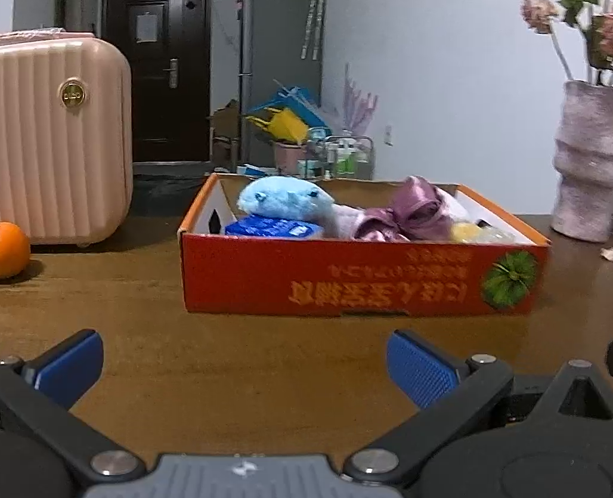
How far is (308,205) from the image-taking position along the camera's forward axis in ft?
1.33

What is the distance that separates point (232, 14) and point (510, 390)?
4827 millimetres

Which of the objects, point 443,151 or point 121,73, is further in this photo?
point 443,151

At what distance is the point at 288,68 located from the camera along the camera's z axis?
286.8 cm

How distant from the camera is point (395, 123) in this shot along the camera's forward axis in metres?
1.85

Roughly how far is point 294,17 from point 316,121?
0.92 metres

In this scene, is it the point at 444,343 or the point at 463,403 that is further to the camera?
the point at 444,343

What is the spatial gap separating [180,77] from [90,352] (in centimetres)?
471.8

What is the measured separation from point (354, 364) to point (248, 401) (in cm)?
8.5

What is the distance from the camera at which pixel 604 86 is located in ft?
1.70

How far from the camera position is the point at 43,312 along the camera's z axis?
331 mm

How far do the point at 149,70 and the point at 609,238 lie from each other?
4.53 meters

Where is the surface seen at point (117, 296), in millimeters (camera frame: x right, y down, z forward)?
(-168, 44, 373)

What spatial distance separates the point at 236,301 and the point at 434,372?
0.854 feet

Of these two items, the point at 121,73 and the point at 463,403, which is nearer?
the point at 463,403

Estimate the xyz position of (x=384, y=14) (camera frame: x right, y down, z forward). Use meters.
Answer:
(0.388, -1.066, 1.835)

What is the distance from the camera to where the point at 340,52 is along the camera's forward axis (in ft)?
8.13

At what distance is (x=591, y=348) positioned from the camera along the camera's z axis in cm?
33.1

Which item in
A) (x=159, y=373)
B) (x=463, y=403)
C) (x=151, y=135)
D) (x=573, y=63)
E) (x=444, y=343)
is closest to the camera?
(x=463, y=403)

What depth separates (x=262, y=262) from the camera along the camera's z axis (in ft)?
1.13

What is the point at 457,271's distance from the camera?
0.36m

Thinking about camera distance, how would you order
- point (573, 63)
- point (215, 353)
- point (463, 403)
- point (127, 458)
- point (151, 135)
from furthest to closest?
point (151, 135), point (573, 63), point (215, 353), point (463, 403), point (127, 458)

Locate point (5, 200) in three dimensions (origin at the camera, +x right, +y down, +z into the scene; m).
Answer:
(-0.326, -0.050, 0.404)
